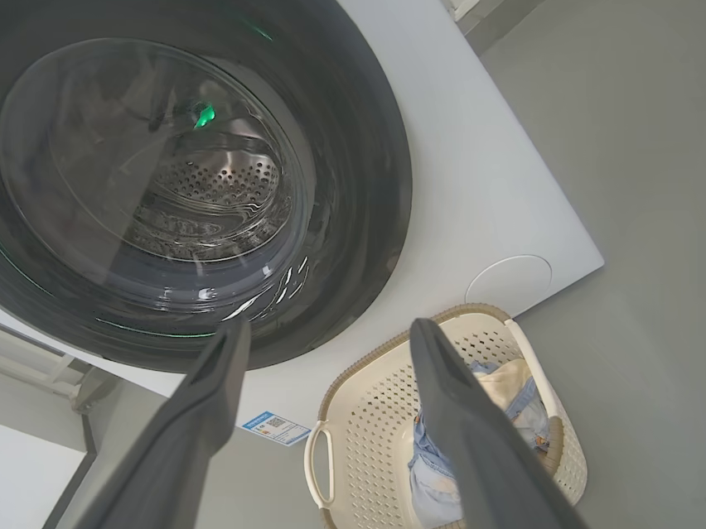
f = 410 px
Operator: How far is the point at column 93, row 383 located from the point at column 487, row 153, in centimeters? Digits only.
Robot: 178.0
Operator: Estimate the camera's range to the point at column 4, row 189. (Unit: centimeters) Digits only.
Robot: 36.1
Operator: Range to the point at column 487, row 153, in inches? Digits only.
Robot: 15.9
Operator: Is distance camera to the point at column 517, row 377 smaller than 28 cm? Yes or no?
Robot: no
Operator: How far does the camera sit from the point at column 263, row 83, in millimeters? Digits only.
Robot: 325
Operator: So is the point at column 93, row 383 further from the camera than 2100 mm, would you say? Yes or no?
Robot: no
